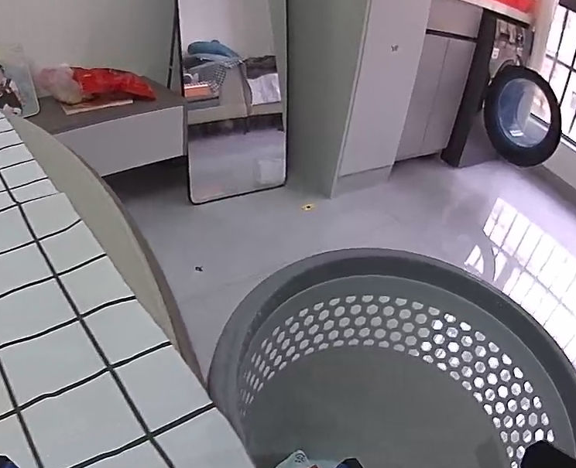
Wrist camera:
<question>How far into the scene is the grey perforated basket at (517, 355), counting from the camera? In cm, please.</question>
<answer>33.3 cm.</answer>
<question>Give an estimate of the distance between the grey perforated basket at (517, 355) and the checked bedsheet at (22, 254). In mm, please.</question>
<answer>357 mm.</answer>
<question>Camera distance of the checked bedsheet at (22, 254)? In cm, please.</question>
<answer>25.2 cm.</answer>
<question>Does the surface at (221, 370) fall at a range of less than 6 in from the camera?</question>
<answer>No.</answer>
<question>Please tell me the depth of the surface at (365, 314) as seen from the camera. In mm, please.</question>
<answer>375 mm.</answer>
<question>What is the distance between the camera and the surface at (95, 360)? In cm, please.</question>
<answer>19.8 cm.</answer>
